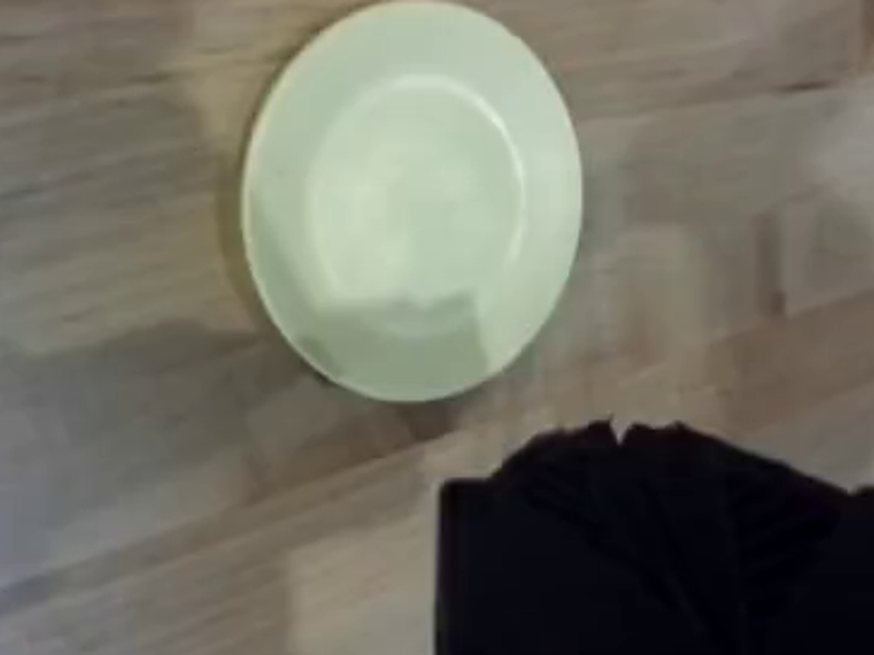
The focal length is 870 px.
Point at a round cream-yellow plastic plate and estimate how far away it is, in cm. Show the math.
Location: (411, 166)
Opposite edges: (412, 1), (412, 399)
Size in the image = 399 − 1 = 398 px
Real size ≈ 11.5 cm
Depth = focal length × real size / size in the image = 870 × 11.5 / 398 = 25.1 cm
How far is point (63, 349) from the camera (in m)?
0.222
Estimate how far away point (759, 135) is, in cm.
33.2
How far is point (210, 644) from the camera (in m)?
0.263
